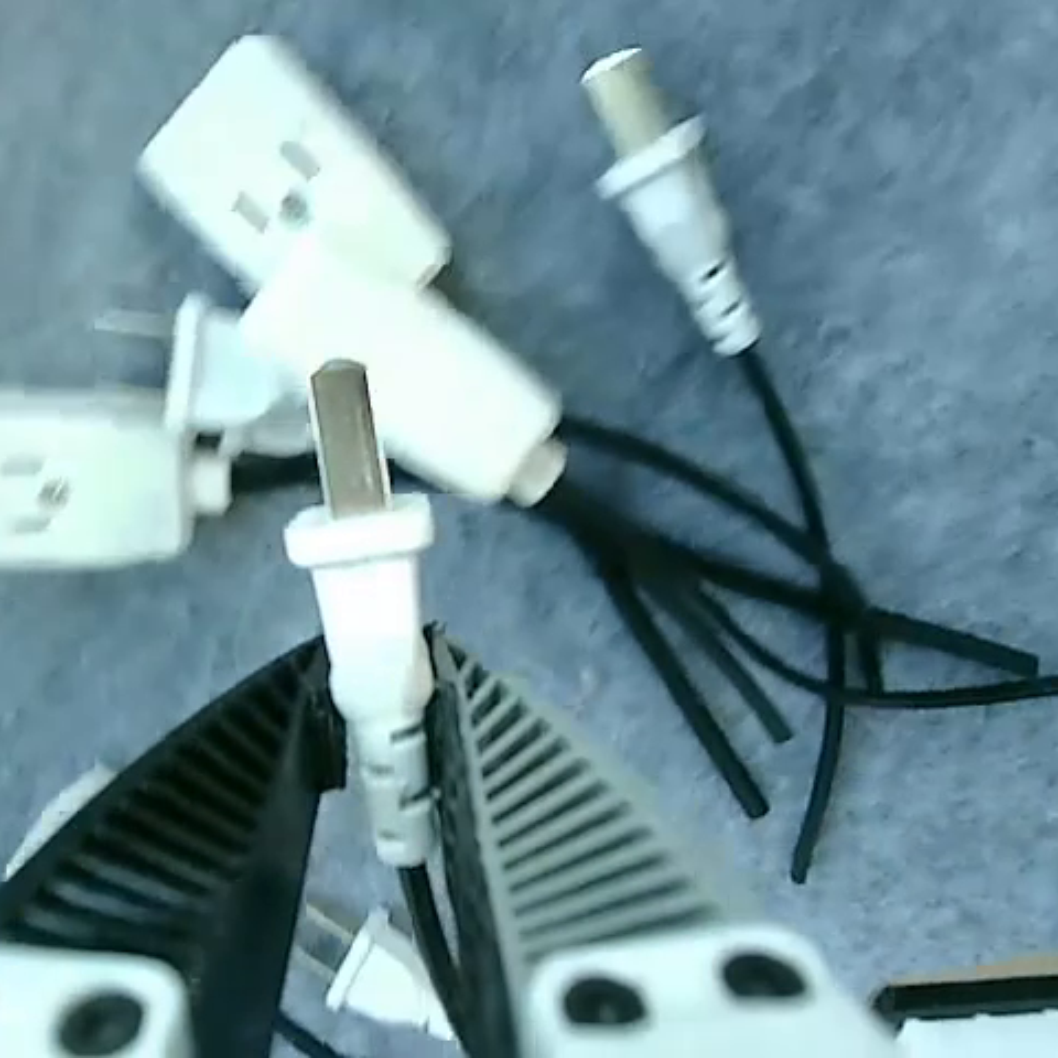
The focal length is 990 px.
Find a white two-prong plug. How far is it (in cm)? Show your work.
Location: (660, 181)
Opposite edges: (620, 51), (698, 327)
Size in pixels = √((698 - 620)² + (327 - 51)²) = 287 px
True size ≈ 4.8 cm
Distance = focal length · true size / size in pixels = 990 · 4.8 / 287 = 16.6 cm
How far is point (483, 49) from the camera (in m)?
0.167
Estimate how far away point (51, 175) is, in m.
0.179
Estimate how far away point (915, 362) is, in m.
0.181
